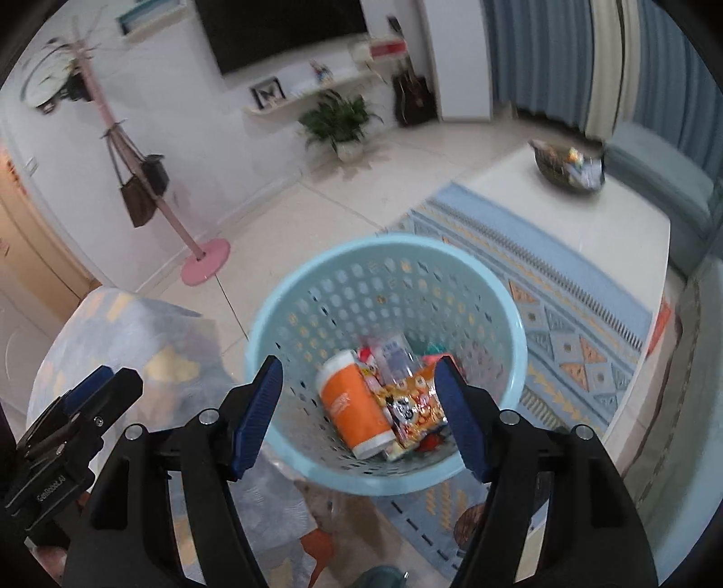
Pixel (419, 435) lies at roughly 28.9 cm from the camera.
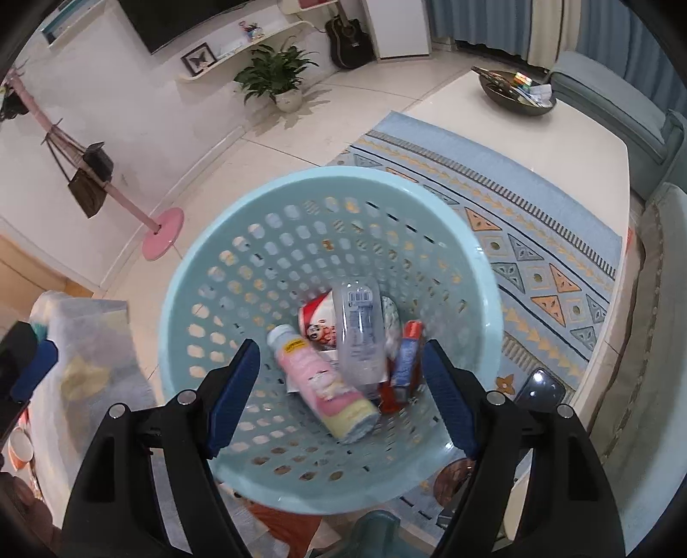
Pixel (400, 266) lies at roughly 27.1 cm from the camera.
